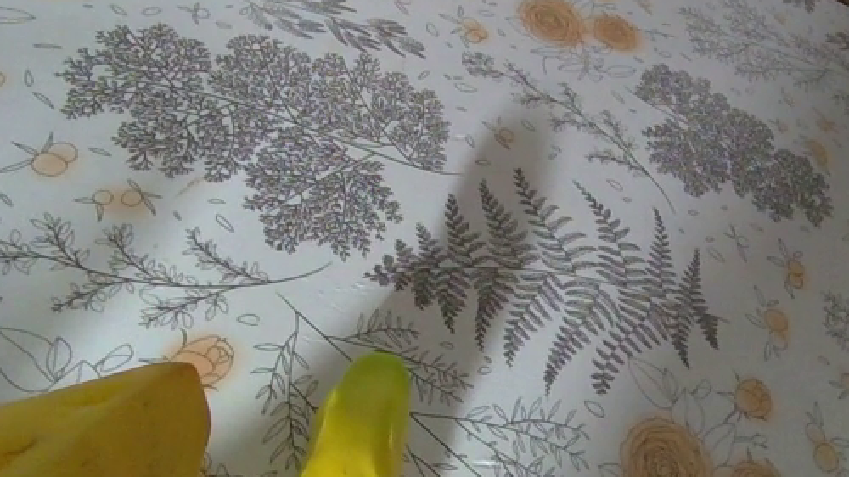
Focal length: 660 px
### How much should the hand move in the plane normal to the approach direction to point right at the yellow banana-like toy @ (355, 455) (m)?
left by 0.044, down by 0.071

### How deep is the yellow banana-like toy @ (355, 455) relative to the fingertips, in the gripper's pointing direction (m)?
0.046

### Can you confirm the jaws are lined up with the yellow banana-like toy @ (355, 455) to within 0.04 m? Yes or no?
No.

